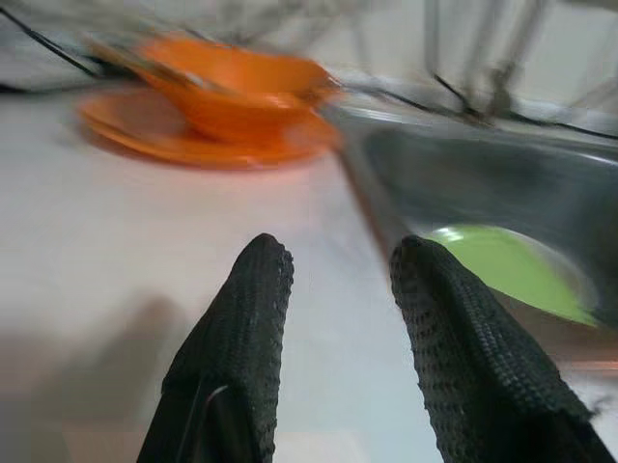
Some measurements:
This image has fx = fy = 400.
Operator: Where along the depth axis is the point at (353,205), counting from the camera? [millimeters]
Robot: 300 millimeters
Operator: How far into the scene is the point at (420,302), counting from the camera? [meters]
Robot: 0.084 meters
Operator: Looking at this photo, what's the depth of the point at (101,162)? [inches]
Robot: 11.0 inches
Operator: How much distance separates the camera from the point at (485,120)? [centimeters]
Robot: 56.7 centimeters
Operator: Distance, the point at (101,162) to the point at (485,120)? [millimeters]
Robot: 509 millimeters
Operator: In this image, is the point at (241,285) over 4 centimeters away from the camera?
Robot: Yes
